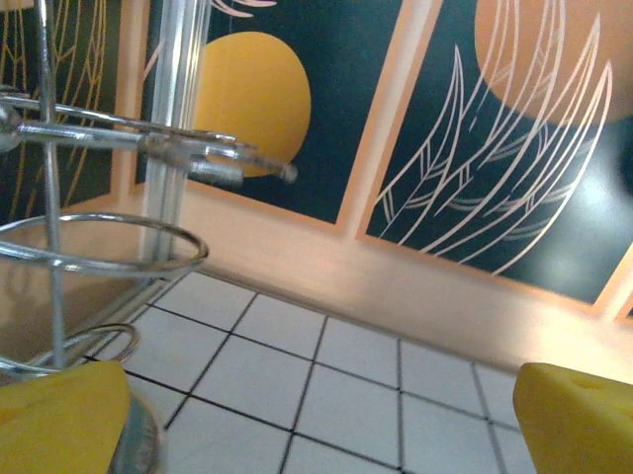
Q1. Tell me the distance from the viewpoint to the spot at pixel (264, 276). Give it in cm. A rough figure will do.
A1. 56 cm

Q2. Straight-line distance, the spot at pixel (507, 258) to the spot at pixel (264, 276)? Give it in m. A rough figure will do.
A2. 0.33 m

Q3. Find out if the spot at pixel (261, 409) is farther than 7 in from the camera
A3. Yes

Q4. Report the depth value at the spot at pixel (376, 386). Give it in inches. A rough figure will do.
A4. 17 in

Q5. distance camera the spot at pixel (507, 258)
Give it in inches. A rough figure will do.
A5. 20 in

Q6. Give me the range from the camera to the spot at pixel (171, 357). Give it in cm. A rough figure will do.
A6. 39 cm

